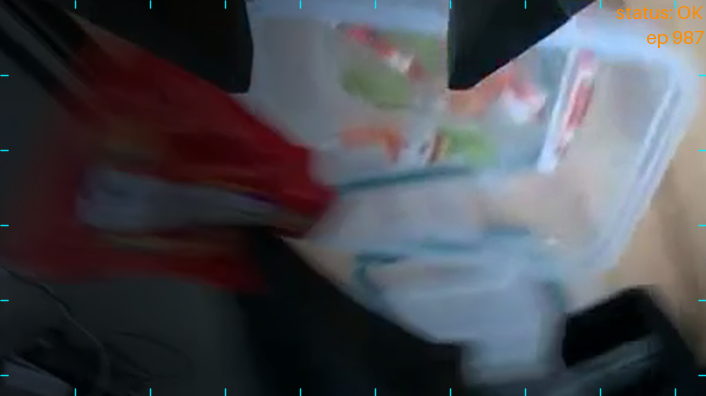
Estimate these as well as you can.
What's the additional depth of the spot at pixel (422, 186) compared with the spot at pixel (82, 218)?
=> About 31.3 cm
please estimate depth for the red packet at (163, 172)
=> About 14.5 cm
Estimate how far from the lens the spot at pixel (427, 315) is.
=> About 57.0 cm
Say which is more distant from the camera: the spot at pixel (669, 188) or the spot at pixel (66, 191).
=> The spot at pixel (669, 188)
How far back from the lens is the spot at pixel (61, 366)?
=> About 276.7 cm
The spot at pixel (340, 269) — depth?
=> About 56.4 cm
